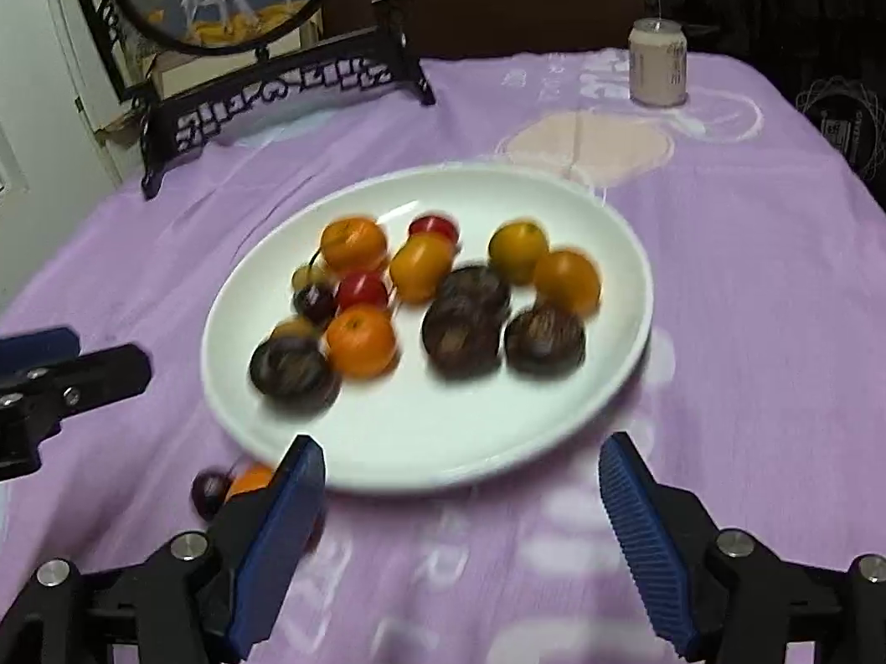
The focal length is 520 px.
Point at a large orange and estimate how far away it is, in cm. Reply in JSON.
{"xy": [363, 344], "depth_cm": 25.7}
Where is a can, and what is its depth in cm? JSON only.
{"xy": [656, 38], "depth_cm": 45.4}
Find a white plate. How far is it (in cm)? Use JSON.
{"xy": [409, 431], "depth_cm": 24.2}
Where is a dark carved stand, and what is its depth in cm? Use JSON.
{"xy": [372, 57], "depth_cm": 60.4}
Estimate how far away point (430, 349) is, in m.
0.255
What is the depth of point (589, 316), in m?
0.275
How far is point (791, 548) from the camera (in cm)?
16.6
